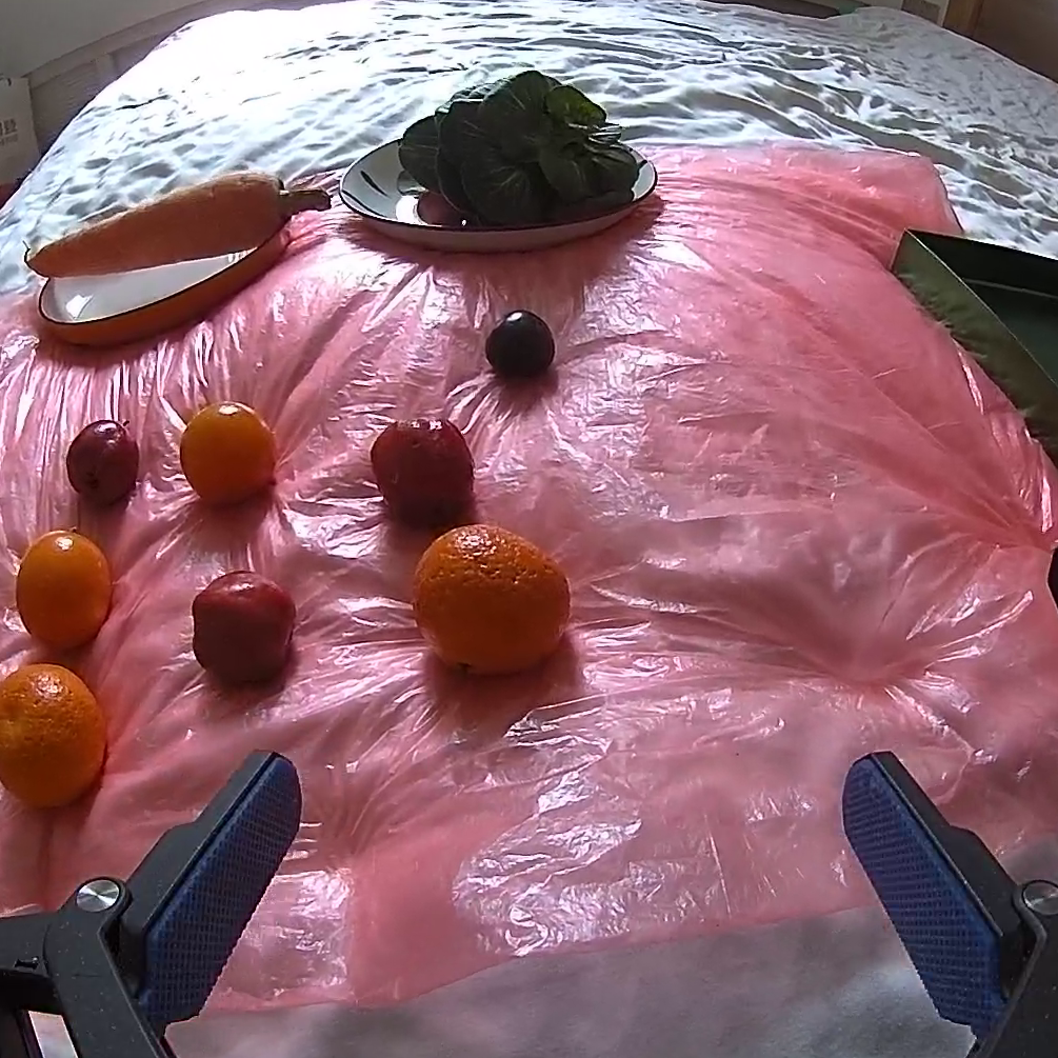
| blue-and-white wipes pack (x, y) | no blue-and-white wipes pack in view |
| largest orange (x, y) | column 491, row 599 |
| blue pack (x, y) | no blue pack in view |
| pixel of the red apple | column 243, row 624 |
